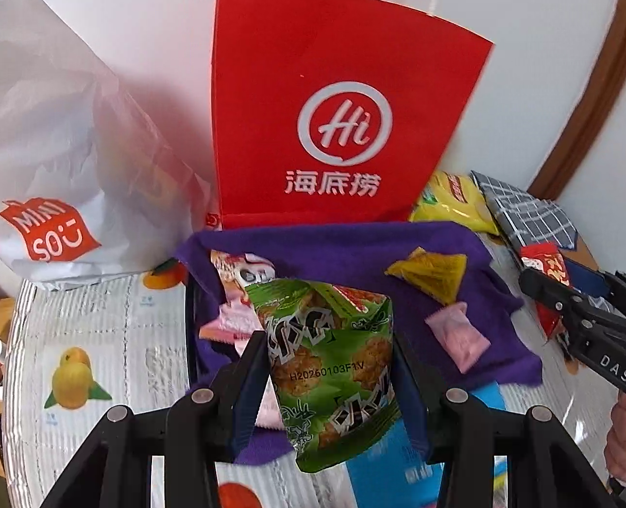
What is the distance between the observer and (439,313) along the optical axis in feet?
0.947

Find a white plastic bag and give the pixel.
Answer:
(42, 158)

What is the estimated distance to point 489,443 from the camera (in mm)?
50

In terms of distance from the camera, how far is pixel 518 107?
1.268 ft

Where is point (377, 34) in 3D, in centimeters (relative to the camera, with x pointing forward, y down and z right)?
(17.6, -16.5, 4.6)

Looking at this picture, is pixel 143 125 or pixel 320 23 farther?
pixel 143 125

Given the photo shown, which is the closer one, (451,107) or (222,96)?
(222,96)

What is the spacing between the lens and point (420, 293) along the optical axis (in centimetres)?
32.3

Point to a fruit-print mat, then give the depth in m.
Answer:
(91, 338), 0.231 m

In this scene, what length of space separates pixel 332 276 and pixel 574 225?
54.9cm

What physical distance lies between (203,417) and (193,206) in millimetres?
273

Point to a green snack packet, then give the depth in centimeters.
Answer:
(333,362), 9.5 centimeters

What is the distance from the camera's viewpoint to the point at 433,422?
63 mm

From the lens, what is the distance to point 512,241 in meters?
0.374

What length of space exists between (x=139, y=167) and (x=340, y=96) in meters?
0.175

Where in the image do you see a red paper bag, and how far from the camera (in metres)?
[333,110], 0.227 metres

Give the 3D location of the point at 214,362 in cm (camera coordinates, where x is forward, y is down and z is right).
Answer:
(22.1, 8.7, -8.0)

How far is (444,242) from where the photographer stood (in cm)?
36.0

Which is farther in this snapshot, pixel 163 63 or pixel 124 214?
pixel 163 63

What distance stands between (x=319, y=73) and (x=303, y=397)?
0.213 meters

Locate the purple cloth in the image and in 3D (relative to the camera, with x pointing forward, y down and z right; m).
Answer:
(343, 251), at (0.341, -0.003, 0.035)

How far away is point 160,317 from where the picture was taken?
26.1 cm

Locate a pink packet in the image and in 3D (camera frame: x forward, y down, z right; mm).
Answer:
(457, 335), at (271, 83, 146)
